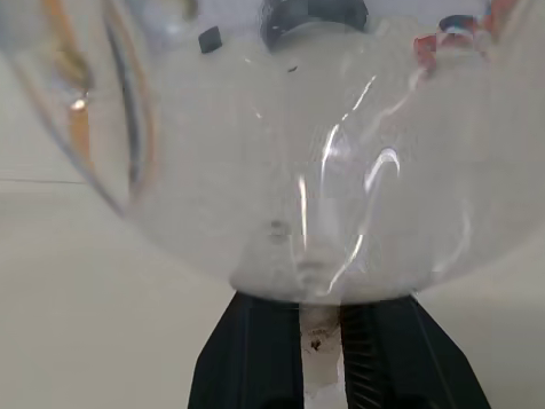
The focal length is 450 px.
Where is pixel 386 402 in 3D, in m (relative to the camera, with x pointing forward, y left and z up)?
(0.062, -0.016, -0.027)

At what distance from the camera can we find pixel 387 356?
64 mm

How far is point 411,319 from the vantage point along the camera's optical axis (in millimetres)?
70

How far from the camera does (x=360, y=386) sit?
0.068 meters

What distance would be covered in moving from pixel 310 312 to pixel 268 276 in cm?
1.1

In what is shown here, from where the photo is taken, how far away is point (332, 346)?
8.6 centimetres

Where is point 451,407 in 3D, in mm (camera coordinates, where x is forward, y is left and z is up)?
(60, -24, -27)

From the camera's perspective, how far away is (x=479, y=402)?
62mm

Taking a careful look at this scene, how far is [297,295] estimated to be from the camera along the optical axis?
7.4 centimetres

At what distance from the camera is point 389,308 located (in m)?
0.071

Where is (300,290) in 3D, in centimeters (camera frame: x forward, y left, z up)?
(7.2, -0.5, -1.4)

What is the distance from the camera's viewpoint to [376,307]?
70 millimetres

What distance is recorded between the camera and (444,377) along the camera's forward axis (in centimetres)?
6.3
